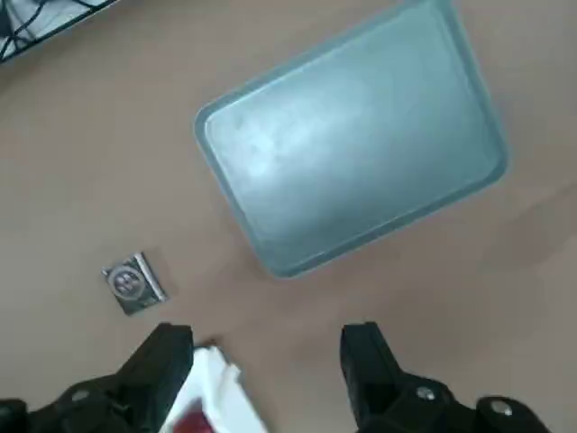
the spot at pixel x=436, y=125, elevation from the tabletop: 0.000 m
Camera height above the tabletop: 0.466 m
